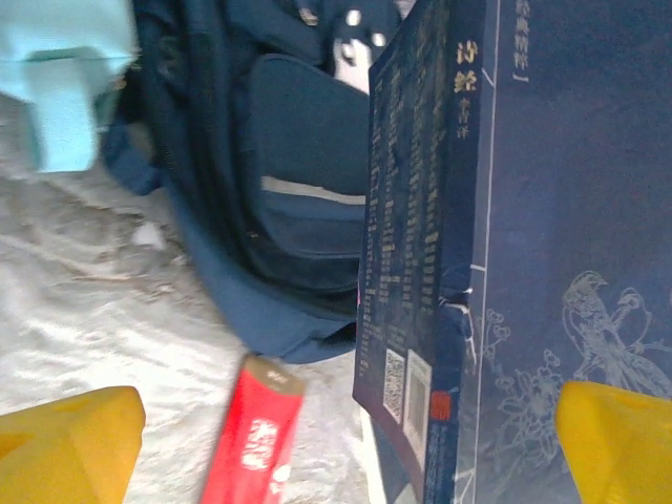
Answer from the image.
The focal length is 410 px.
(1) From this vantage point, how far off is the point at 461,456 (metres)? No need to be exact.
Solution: 0.10 metres
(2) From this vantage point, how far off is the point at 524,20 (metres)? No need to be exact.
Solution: 0.11 metres
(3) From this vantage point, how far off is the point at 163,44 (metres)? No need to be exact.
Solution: 0.24 metres
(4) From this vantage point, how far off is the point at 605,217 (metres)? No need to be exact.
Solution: 0.12 metres
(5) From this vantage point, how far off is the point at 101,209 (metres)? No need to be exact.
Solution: 0.25 metres
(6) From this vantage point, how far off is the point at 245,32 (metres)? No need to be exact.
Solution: 0.30 metres
